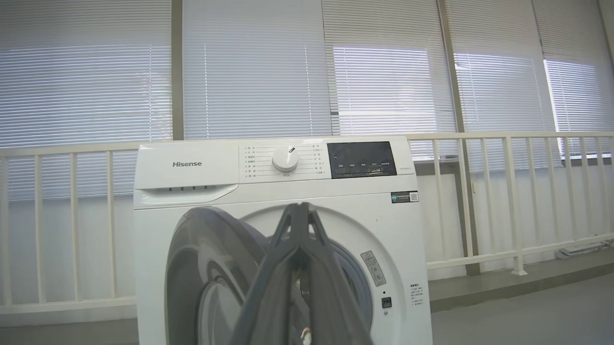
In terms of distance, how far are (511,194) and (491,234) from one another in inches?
10.05

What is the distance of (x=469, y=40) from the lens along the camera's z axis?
1601 millimetres

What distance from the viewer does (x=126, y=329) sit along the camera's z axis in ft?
3.52

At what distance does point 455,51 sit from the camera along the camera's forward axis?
158.4 cm

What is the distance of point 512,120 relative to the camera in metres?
1.58

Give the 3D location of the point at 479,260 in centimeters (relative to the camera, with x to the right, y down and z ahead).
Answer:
(102.1, 53.9, 136.2)

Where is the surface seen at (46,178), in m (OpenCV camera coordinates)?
(-1.236, 0.045, 1.072)

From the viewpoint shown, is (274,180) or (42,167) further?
(42,167)

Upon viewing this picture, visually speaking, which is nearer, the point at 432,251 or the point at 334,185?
the point at 334,185

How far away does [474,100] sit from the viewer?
1.56 meters

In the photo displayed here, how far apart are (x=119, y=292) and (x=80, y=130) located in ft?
2.83

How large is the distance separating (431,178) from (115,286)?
1.76m

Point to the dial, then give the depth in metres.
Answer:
(286, 159), 0.479 metres

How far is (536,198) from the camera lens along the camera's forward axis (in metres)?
1.33

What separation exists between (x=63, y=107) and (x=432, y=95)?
7.112 feet

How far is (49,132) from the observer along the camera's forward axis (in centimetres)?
118.8

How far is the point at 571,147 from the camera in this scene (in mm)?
1386
